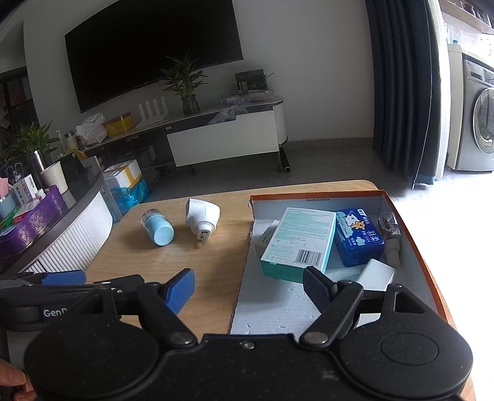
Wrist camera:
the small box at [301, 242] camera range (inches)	10
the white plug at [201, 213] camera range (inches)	14
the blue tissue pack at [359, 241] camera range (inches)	10
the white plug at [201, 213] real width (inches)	2
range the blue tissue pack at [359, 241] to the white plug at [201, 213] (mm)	239
